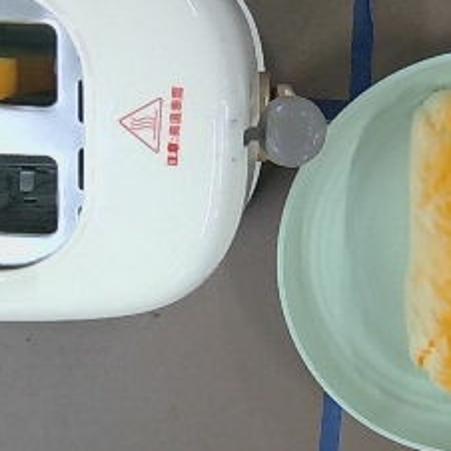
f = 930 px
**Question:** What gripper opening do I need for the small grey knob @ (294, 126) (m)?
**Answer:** 0.025

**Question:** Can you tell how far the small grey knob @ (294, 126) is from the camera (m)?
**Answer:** 0.315

